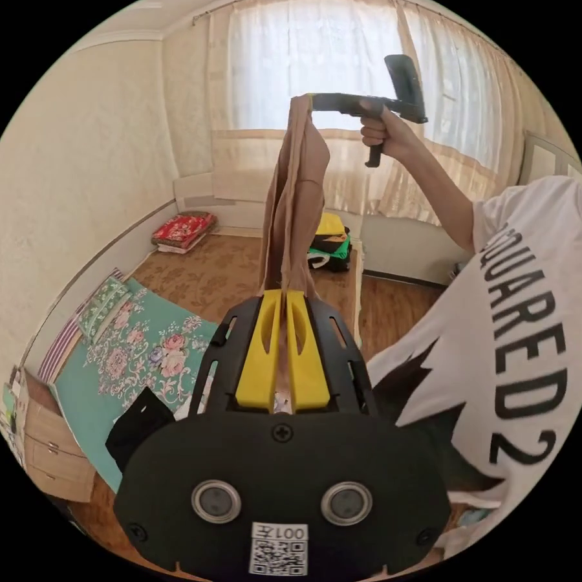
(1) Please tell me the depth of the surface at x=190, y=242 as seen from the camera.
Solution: Roughly 196.3 centimetres from the viewpoint.
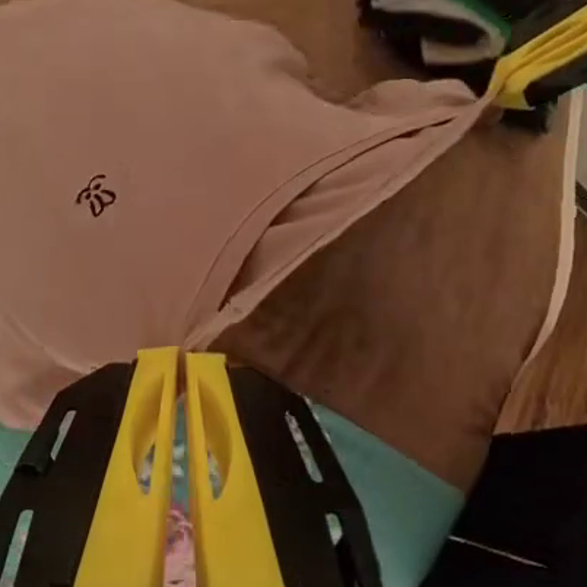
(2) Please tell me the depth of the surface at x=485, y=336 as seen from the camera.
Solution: Roughly 65.7 centimetres from the viewpoint.
